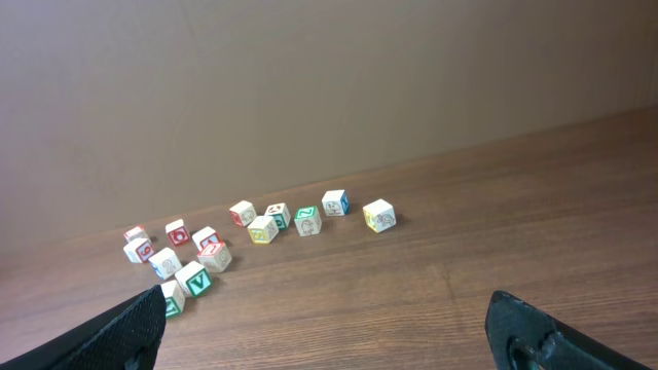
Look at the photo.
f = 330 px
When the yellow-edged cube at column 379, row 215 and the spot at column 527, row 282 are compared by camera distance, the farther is the yellow-edged cube at column 379, row 215.
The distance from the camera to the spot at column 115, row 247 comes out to 63 cm.
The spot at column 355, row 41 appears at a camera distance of 54 cm.
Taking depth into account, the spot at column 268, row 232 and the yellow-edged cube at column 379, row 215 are 17 cm apart.
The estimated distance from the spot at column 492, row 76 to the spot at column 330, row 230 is 38 cm.
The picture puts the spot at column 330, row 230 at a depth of 48 cm.
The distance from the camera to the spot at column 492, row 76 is 55 cm.
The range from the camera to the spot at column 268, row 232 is 49 cm.
